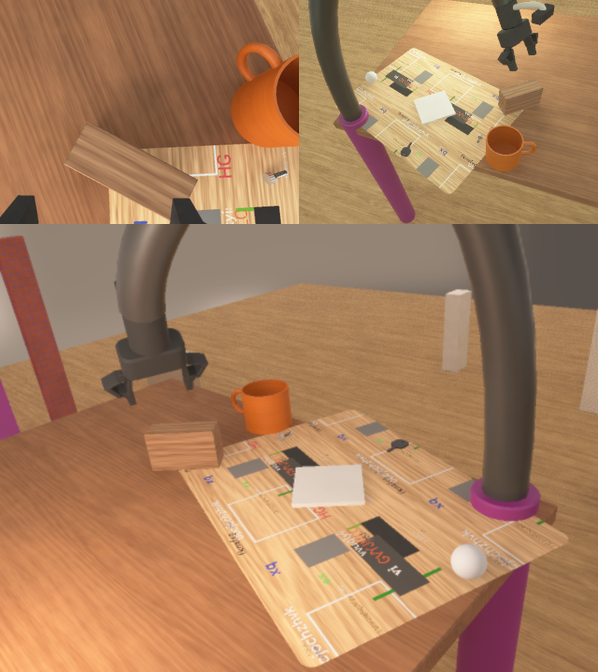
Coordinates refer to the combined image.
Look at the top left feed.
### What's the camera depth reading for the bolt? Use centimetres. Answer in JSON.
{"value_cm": 27.3}

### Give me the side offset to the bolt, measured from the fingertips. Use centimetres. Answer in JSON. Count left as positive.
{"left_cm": -18.6}

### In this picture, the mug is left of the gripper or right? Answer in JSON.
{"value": "right"}

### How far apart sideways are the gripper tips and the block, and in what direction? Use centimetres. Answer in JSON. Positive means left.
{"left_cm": -1.8}

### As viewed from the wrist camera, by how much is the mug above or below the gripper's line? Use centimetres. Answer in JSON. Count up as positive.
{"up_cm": 2.1}

